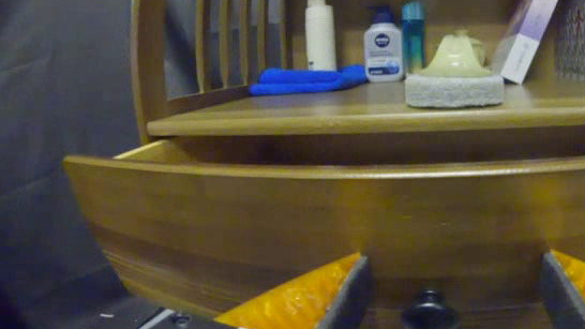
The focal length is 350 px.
the point at column 234, row 319 range from camera: 4 inches.
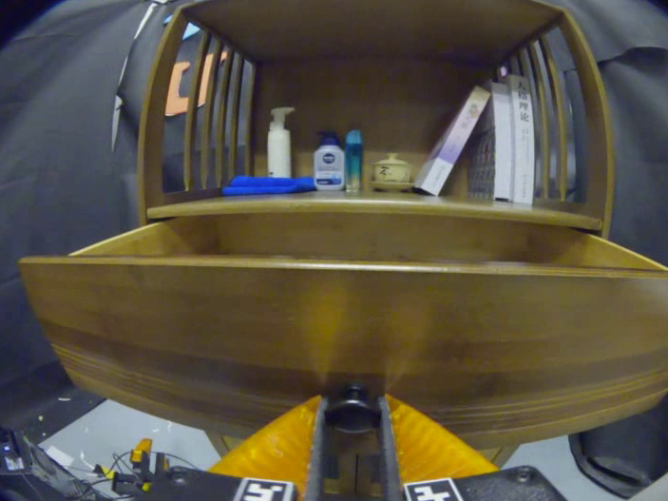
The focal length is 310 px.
the wooden drawer at column 366, row 331 range from camera: 5 inches.
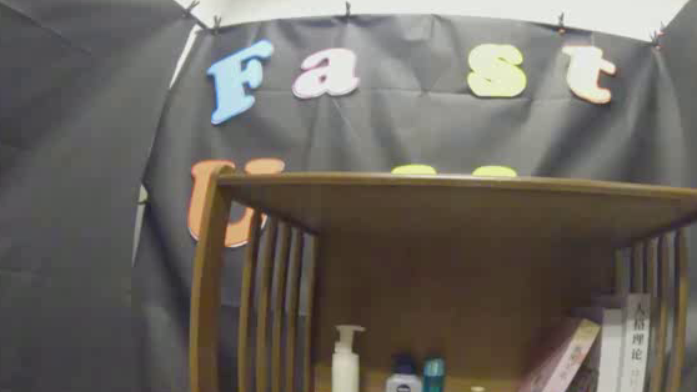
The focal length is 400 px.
the wooden cabinet at column 456, row 287 range from camera: 25 inches.
